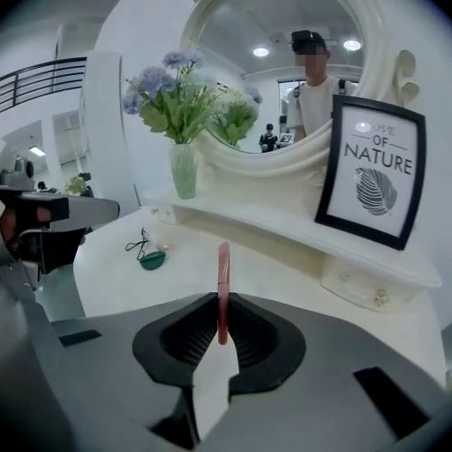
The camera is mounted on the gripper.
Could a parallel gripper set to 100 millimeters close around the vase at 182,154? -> yes
